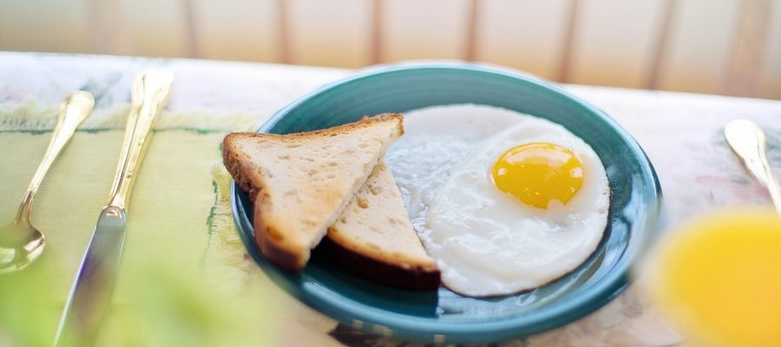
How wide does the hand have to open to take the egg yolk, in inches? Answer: 1.8 inches
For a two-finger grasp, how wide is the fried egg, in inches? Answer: 4.4 inches
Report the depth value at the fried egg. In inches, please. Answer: 18.1 inches
